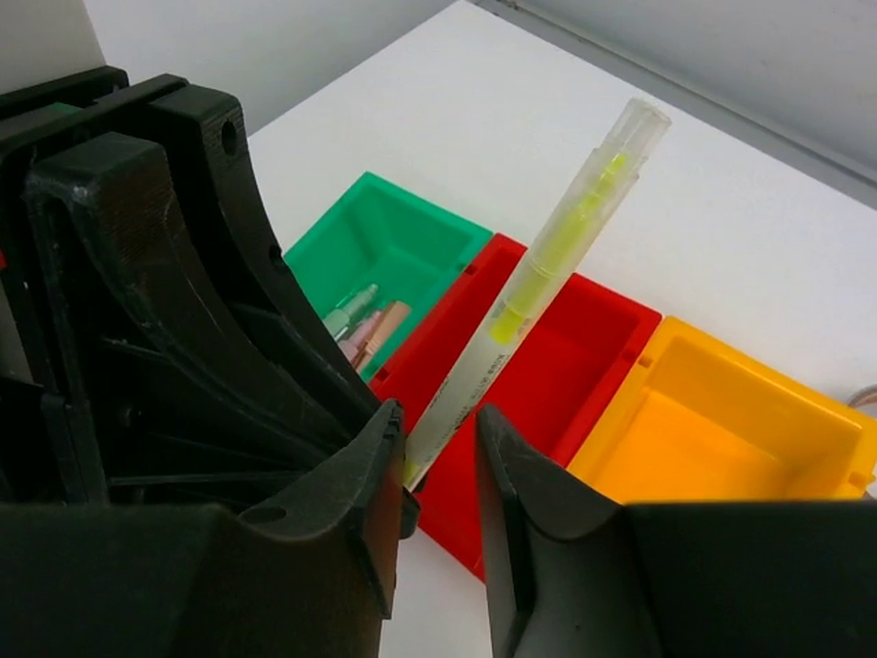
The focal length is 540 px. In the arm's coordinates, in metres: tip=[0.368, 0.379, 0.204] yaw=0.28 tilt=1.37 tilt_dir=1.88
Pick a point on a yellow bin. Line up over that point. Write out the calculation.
Yellow bin: at (702, 424)
Going straight down, the gripper lands at: (437, 417)
Error right in the picture ≈ 0.135 m
Error up in the picture ≈ 0.067 m
Picture right, in the arm's axes = (cos(yaw), sin(yaw)) = (cos(0.28), sin(0.28)) = (0.961, 0.276)
Picture up, in the arm's axes = (-sin(yaw), cos(yaw)) = (-0.276, 0.961)
Move = error right * picture right + error up * picture up = 0.135 * (0.961, 0.276) + 0.067 * (-0.276, 0.961) = (0.111, 0.102) m
New position = tip + move = (0.368, 0.379) + (0.111, 0.102) = (0.479, 0.481) m
Length of the move = sqrt(0.111^2 + 0.102^2) = 0.151 m
Lined up before the move (within 0.02 m)? 0.151 >= 0.02, so no
